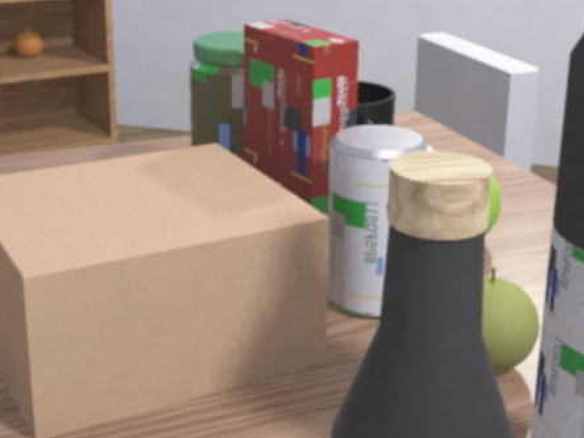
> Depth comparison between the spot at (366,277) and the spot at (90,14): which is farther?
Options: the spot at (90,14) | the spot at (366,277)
the spot at (90,14)
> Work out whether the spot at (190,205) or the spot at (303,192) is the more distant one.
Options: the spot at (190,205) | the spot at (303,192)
the spot at (303,192)
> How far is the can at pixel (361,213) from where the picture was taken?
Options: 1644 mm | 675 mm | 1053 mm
675 mm
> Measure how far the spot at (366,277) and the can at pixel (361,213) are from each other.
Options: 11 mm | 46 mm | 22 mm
46 mm
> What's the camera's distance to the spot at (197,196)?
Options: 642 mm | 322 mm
642 mm
